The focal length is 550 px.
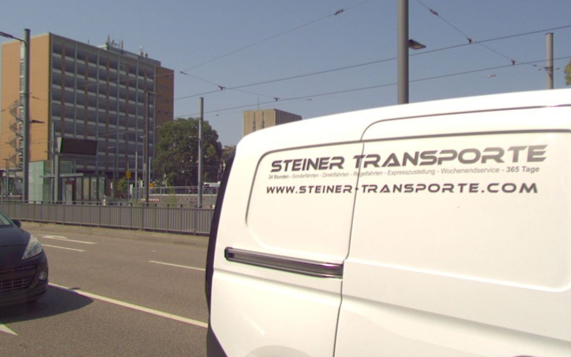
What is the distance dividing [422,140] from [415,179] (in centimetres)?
20

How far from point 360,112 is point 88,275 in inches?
333

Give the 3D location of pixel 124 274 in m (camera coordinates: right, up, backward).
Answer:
(-2.90, -1.68, -9.90)

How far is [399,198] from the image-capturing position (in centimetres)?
195

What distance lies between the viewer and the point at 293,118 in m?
2.54

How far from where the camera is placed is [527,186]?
5.43 ft

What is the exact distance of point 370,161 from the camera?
214cm

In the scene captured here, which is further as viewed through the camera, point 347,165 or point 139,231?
point 139,231

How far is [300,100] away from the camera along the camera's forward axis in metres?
2.46

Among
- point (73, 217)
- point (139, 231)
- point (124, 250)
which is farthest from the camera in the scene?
point (73, 217)

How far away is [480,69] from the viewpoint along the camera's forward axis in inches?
74.0

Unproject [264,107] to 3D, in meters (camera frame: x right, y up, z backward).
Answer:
(-0.10, 0.33, -2.63)

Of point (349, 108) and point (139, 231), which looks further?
point (139, 231)

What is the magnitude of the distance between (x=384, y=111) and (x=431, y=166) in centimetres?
39

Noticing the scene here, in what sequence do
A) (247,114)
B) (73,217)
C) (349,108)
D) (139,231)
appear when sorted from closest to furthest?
1. (349,108)
2. (247,114)
3. (139,231)
4. (73,217)

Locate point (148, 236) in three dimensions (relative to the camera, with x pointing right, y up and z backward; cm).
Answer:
(-445, -183, -1791)

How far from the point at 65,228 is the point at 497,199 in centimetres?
2231

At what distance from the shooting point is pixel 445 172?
6.08 feet

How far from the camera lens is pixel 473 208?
5.68 feet

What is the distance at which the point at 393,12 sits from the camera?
2.10m

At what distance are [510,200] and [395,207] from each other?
1.35 feet

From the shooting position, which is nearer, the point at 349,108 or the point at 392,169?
the point at 392,169

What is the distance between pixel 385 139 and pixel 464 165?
1.28 ft
